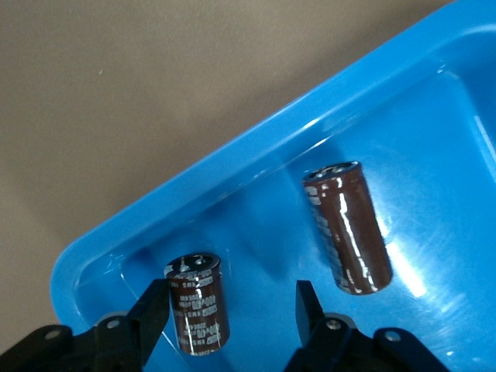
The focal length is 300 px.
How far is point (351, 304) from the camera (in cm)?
17.7
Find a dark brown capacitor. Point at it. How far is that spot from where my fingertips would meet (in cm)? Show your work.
Where the fingertips would meet: at (231, 302), depth ≈ 16.4 cm
Dark brown capacitor: at (336, 189), depth ≈ 13.7 cm
Forward = object depth - fingertip depth = 13.7 - 16.4 = -2.7 cm
Right of the fingertips ≈ 5.0 cm
Down from the fingertips ≈ -6.2 cm
Straight-line distance = √(forward² + right² + down²) = √((-2.7)² + 5.0² + (-6.2)²) = 8.4 cm
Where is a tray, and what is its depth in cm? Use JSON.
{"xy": [408, 111], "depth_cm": 15.3}
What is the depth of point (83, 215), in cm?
17.6
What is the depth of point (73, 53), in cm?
15.8
